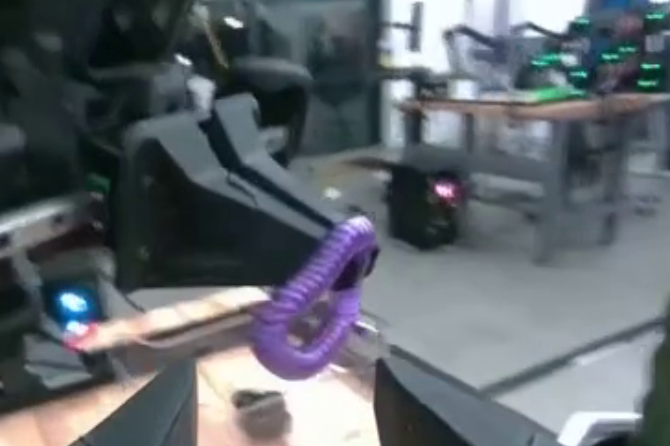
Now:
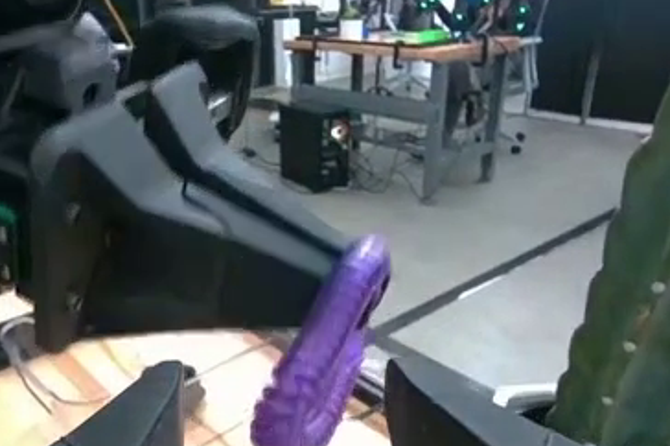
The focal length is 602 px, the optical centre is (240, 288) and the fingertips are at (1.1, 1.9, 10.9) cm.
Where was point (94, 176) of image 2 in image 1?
[165, 158]
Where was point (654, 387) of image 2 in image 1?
out of view
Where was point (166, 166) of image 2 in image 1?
[217, 160]
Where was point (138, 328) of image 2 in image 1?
[190, 281]
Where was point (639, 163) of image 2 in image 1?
out of view
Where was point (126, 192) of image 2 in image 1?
[185, 171]
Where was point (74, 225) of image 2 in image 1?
[148, 192]
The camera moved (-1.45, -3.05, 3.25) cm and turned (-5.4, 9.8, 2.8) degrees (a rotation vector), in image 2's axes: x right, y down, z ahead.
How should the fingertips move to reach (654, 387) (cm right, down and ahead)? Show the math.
Same point in image 1: out of view, so can't triangulate
Depth ≈ 27.2 cm
Right of the camera ≈ 19.0 cm
Down from the camera ≈ 4.6 cm
From the fingertips = (right, down, depth) - fingertips = (19.0, 4.6, 27.2) - (1.1, 1.9, 10.9) = (17.9, 2.7, 16.3) cm
Is that point where the fingertips would close? no
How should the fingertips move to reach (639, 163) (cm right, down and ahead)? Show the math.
Same point in image 1: out of view, so can't triangulate
Depth ≈ 26.9 cm
Right of the camera ≈ 18.1 cm
Down from the camera ≈ -5.7 cm
From the fingertips = (right, down, depth) - fingertips = (18.1, -5.7, 26.9) - (1.1, 1.9, 10.9) = (17.0, -7.6, 16.0) cm
Is that point where the fingertips would close? no
